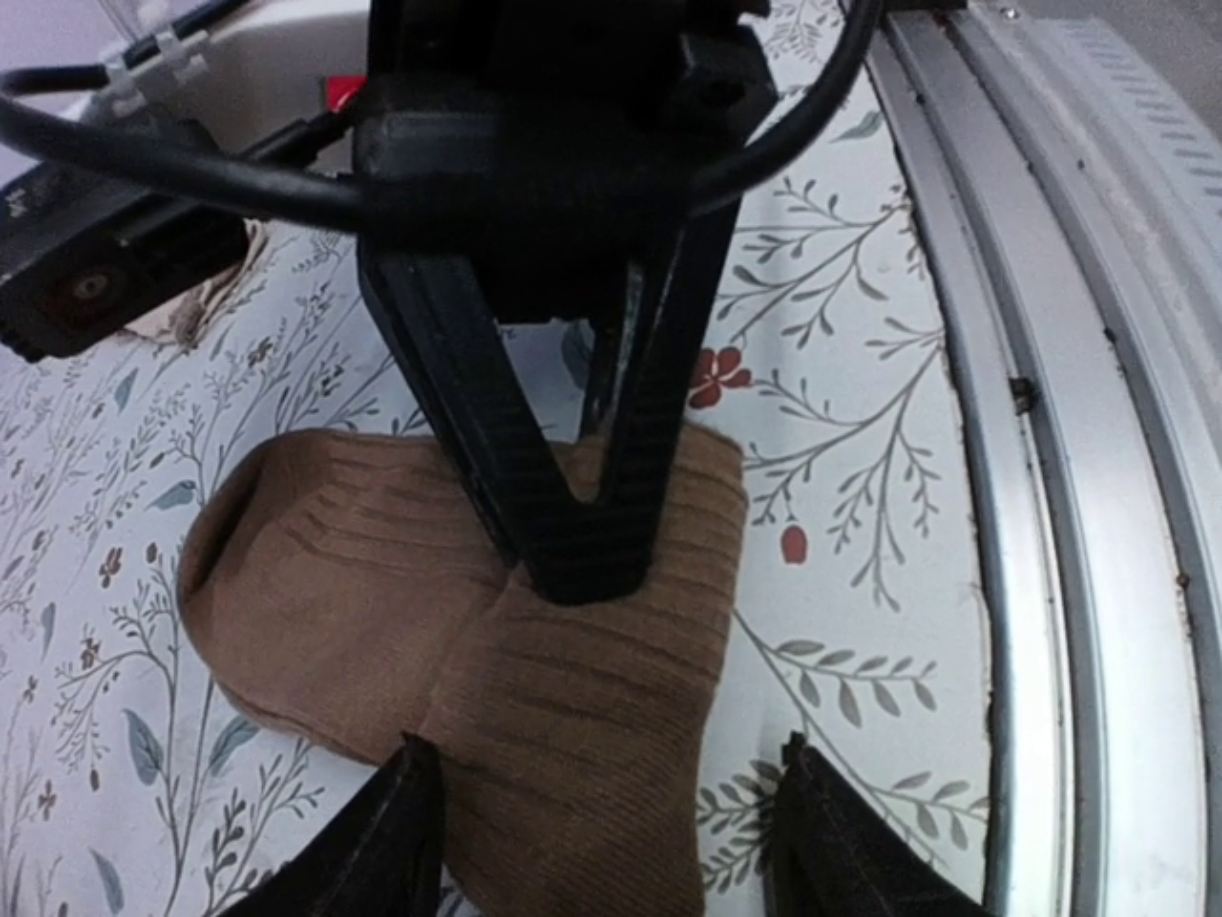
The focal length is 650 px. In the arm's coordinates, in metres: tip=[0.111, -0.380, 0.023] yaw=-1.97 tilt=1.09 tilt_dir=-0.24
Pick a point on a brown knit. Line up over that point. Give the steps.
Brown knit: at (354, 612)
Going straight down, the gripper lands at: (607, 779)
Error right in the image: about -0.063 m
Error up in the image: about 0.038 m
Image right, in the arm's axes = (cos(yaw), sin(yaw)) = (cos(-1.97), sin(-1.97)) = (-0.389, -0.921)
Image up, in the arm's axes = (-sin(yaw), cos(yaw)) = (0.921, -0.389)
Move = error right * image right + error up * image up = -0.063 * (-0.389, -0.921) + 0.038 * (0.921, -0.389) = (0.060, 0.043) m
Goal = tip + move = (0.111, -0.380) + (0.060, 0.043) = (0.171, -0.337) m
Distance to move = sqrt(0.060^2 + 0.043^2) = 0.074 m
Already lined up (within 0.02 m)? 0.074 >= 0.02, so no
